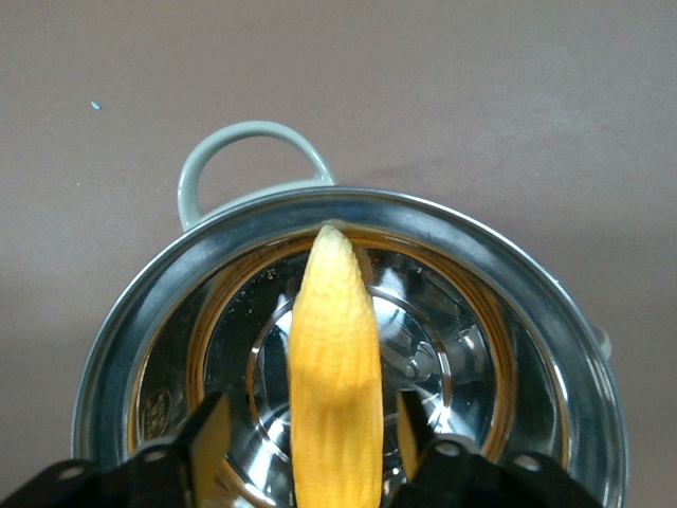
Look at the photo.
Camera-to-spot at (168, 400) range? (Unit: cm) Answer: 21.1 cm
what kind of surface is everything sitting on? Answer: It's a plain, smooth brownish-grey surface.
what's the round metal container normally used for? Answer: Cooking or holding food
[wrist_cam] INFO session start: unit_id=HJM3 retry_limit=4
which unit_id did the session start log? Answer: The unit_id logged was HJM3.
Depth-wise, which is further back, the spot at (639, 379) or the spot at (352, 308)? Answer: the spot at (639, 379)
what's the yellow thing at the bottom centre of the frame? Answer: It's an ear of corn.
Which is nearer to us in this shot, the spot at (89, 196) or the corn at (336, 348)? Answer: the corn at (336, 348)
